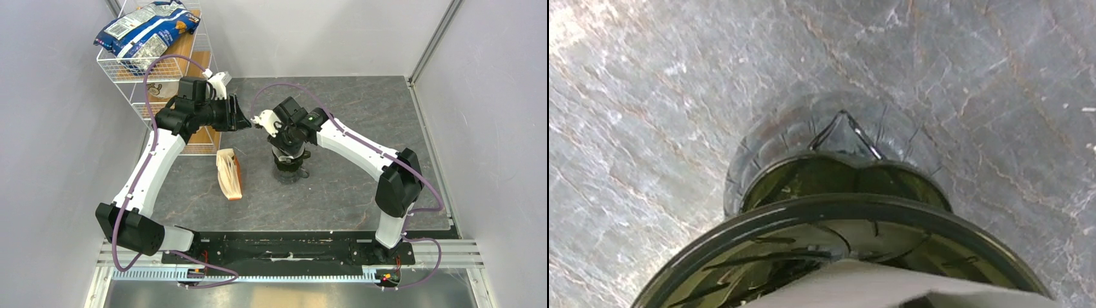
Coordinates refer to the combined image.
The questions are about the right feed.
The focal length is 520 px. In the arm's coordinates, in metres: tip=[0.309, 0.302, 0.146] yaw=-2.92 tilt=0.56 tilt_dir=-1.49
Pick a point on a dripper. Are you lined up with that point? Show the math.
Dripper: at (761, 246)
Going straight down, the gripper lands at: (843, 185)
Error right in the image: about -0.023 m
Error up in the image: about 0.029 m, after correcting for the viewing angle (in raw pixels, the point is below the landing spot)
Image right, in the arm's axes = (cos(yaw), sin(yaw)) = (cos(-2.92), sin(-2.92)) = (-0.976, -0.220)
Image up, in the arm's axes = (-sin(yaw), cos(yaw)) = (0.220, -0.976)
Move = error right * image right + error up * image up = -0.023 * (-0.976, -0.220) + 0.029 * (0.220, -0.976) = (0.029, -0.023) m
New position = tip + move = (0.309, 0.302) + (0.029, -0.023) = (0.338, 0.279) m
Length of the move = sqrt(0.029^2 + (-0.023)^2) = 0.037 m
Lined up (within 0.02 m)? 0.037 >= 0.02, so no
